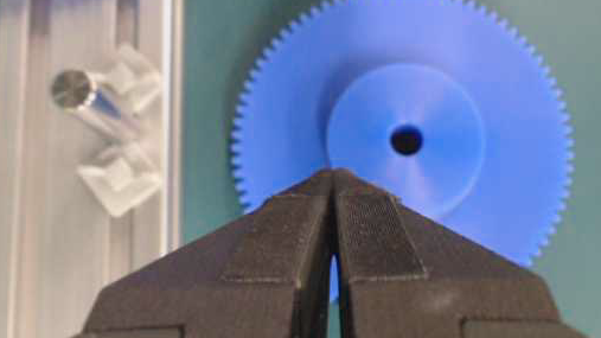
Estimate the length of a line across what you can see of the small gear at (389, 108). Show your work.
Actual span: about 12.4 cm
Endpoints: (248, 79), (572, 146)
Span in the image = sqrt((572 - 248)^2 + (146 - 79)^2) = 331 px
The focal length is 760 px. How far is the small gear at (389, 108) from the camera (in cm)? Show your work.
Depth = focal length * actual span / span in the image = 760 * 12.4 / 331 = 28.5 cm
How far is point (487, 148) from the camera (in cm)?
28.0
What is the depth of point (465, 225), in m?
0.274
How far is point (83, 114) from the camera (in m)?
0.216
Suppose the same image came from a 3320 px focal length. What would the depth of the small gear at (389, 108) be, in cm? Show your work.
Depth = focal length * actual span / span in the image = 3320 * 12.4 / 331 = 124.4 cm
